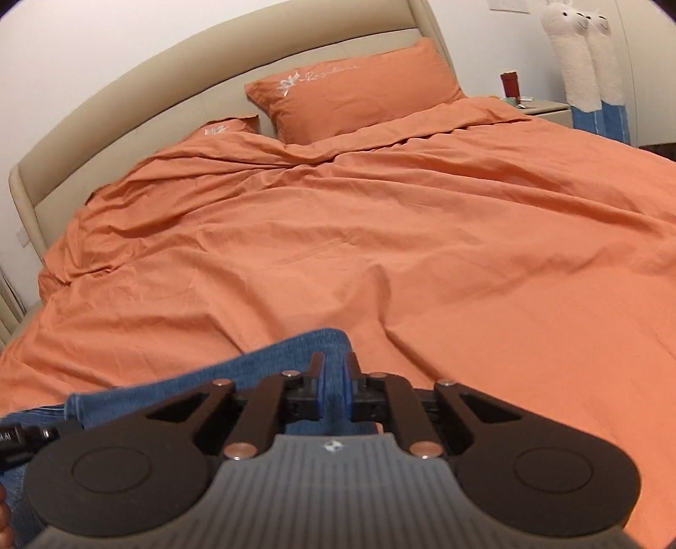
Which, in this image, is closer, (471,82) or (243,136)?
(243,136)

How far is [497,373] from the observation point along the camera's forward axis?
0.17 meters

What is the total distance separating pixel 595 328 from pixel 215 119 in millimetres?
1087

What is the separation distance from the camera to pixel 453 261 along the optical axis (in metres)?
0.26

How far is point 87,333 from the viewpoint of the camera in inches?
15.50

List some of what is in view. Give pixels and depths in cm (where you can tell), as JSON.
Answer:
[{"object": "nightstand", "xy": [541, 108], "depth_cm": 93.7}, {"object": "beige headboard", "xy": [127, 93], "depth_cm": 78.6}, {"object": "orange duvet", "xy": [380, 237], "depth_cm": 34.0}, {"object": "pants", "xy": [262, 359]}]

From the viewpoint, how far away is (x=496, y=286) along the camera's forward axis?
22.8 centimetres

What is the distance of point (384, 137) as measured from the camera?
667 mm

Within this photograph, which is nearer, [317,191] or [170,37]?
[317,191]

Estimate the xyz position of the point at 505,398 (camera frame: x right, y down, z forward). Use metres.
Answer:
(0.097, 0.064, 0.154)

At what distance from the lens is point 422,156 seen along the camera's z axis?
47.0cm

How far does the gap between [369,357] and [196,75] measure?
110.9 cm

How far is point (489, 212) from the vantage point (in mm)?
299

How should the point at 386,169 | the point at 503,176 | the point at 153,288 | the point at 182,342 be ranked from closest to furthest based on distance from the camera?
the point at 182,342 → the point at 503,176 → the point at 153,288 → the point at 386,169

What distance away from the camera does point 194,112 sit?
880mm

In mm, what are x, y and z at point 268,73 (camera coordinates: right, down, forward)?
(-229, -726, 890)

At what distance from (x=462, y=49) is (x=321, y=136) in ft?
2.91

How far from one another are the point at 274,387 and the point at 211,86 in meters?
1.15
